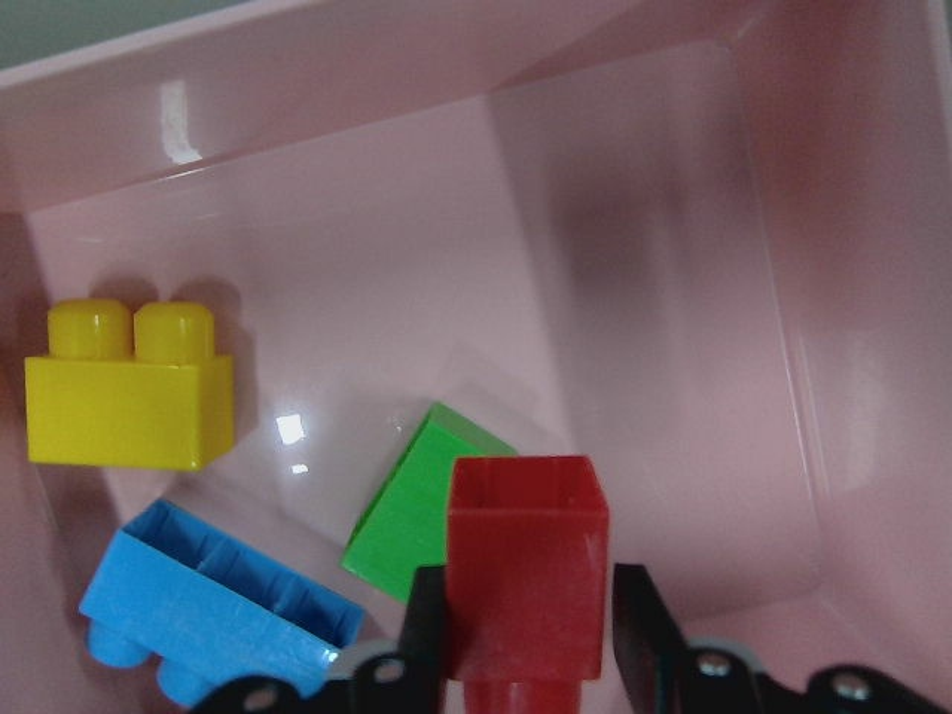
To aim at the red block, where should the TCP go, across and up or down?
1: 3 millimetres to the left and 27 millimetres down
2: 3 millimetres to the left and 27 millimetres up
2
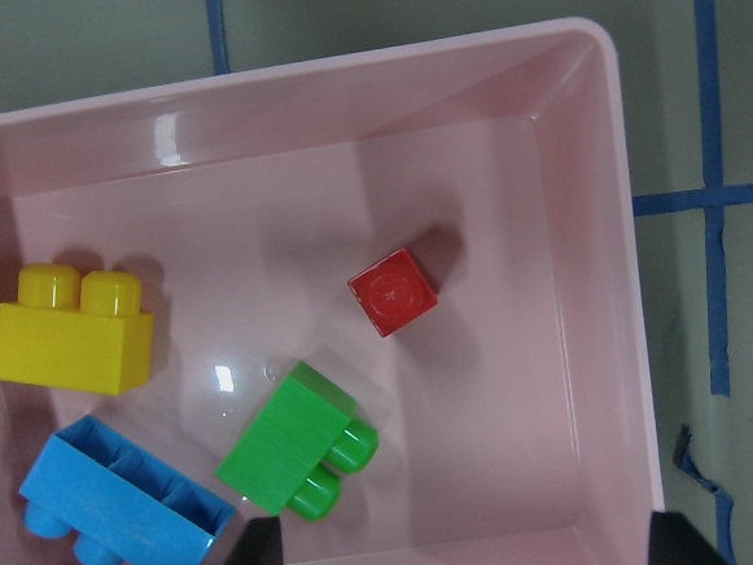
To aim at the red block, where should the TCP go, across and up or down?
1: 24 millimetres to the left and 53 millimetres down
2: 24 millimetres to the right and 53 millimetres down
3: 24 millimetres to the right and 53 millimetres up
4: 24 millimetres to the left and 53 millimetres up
4
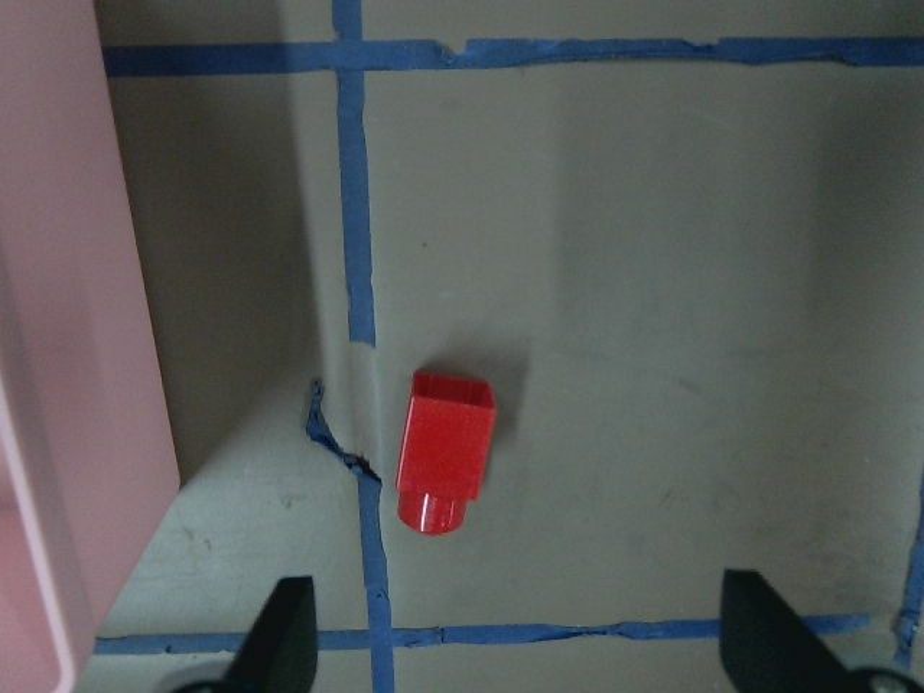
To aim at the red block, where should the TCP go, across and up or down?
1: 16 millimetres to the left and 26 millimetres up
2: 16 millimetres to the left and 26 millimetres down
1
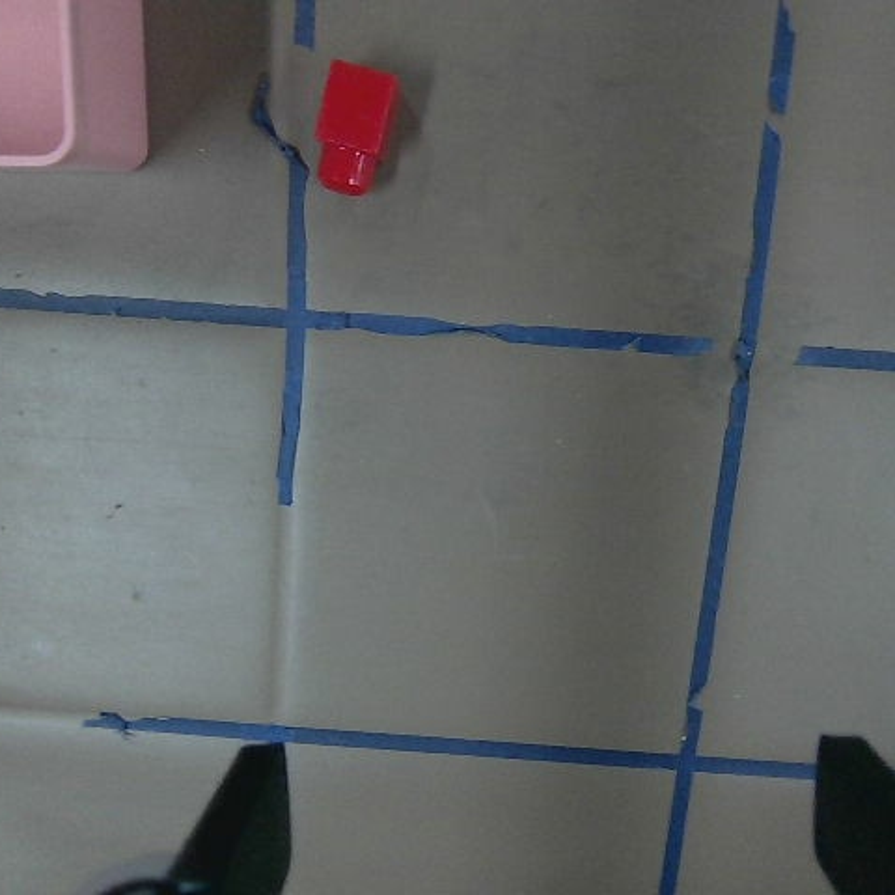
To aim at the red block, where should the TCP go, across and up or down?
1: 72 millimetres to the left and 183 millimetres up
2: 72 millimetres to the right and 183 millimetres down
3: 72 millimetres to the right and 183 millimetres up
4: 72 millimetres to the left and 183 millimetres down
1
